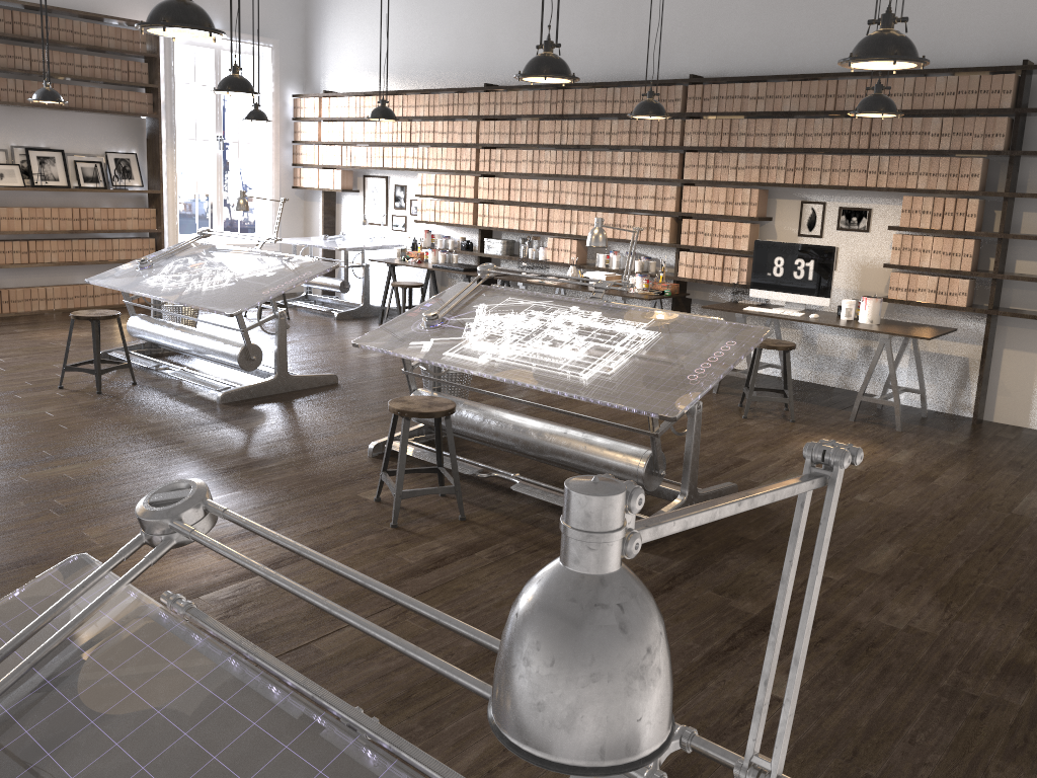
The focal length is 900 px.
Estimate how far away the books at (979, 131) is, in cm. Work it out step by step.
Endpoints: (982, 116), (976, 151)
True span ~ 23.8 cm
Span in pixels = sqrt((982 - 976)**2 + (151 - 116)**2) = 36 px
Depth = focal length * true span / span in pixels = 900 * 23.8 / 36 = 595.0 cm
